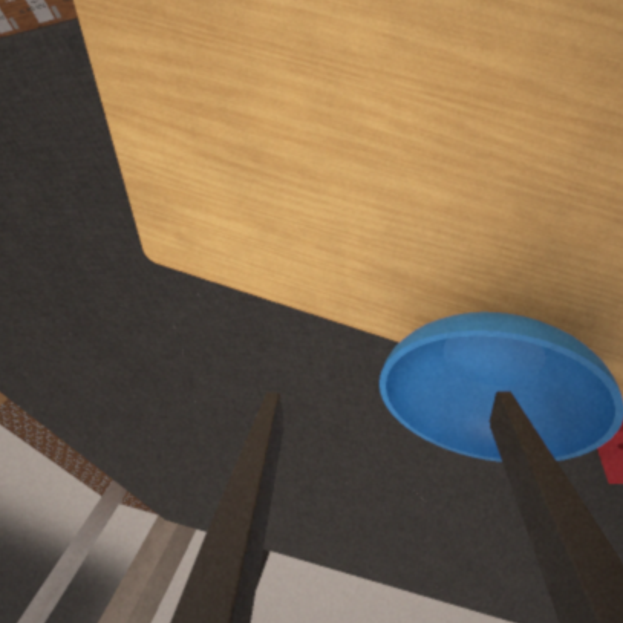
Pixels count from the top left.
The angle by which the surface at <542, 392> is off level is 33°.
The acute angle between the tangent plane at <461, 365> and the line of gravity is 89°.
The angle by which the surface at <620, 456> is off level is 1°.
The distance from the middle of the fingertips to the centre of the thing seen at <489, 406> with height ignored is 5 inches.
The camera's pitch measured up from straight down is 51°.
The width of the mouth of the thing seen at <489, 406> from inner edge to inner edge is 5 inches.
